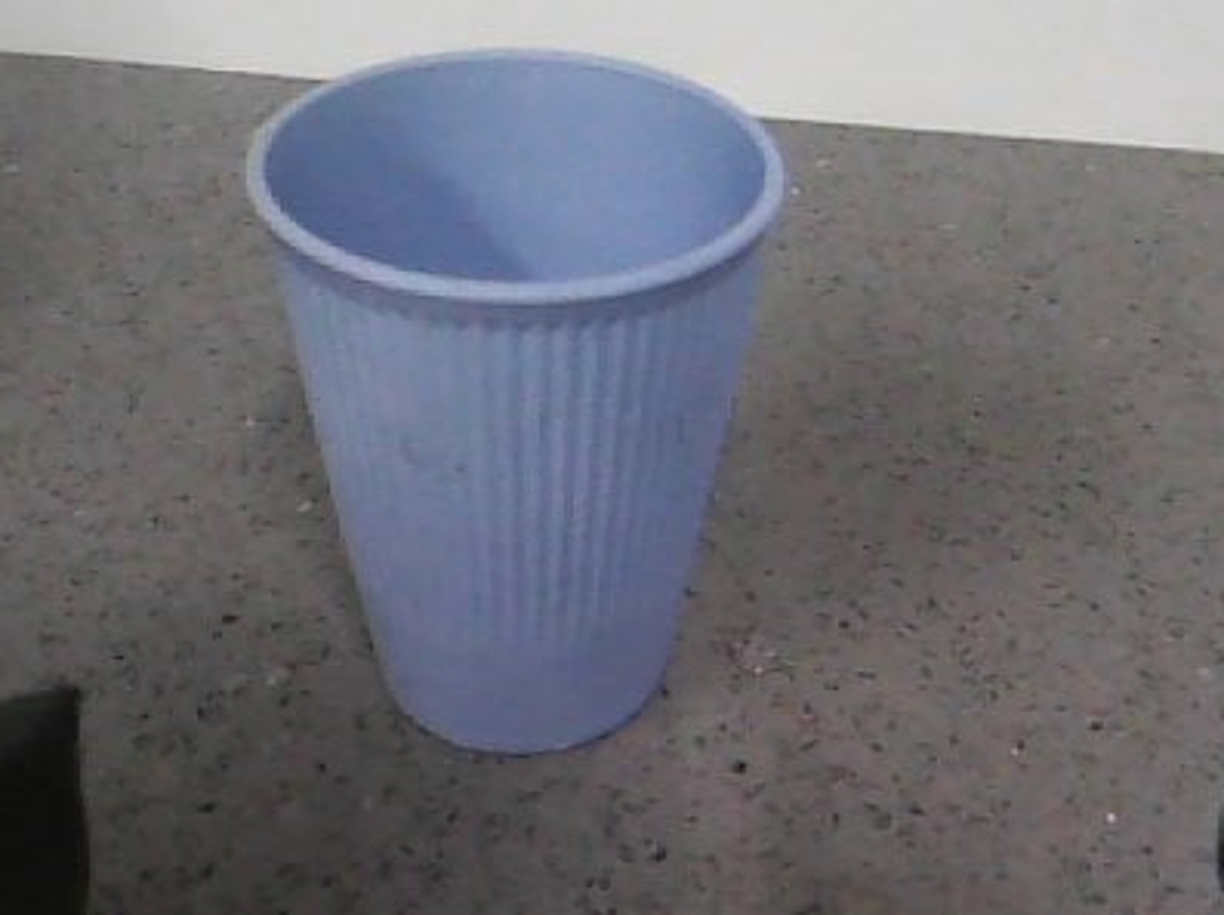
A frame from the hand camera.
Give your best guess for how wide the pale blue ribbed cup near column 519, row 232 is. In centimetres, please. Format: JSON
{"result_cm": 6.9}

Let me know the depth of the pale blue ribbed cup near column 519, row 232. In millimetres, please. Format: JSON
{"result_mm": 275}

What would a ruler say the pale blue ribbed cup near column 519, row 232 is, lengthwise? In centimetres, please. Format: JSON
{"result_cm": 11.9}

